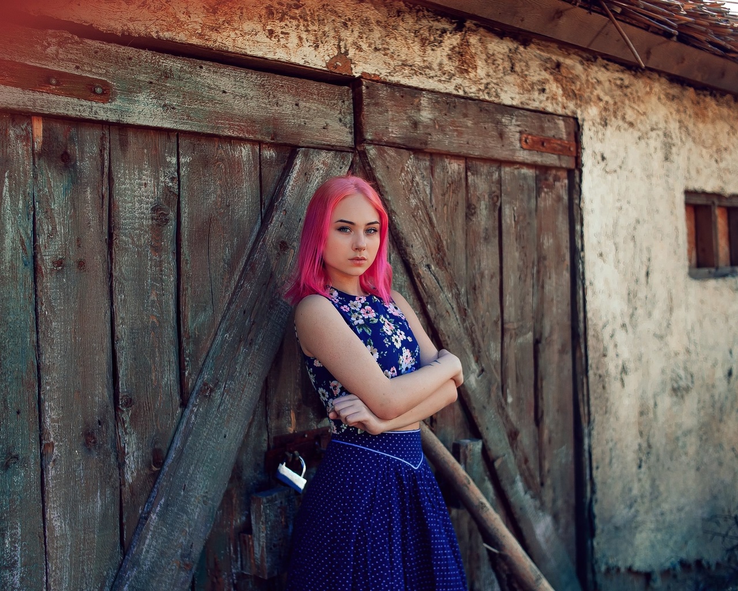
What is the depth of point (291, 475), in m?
2.32
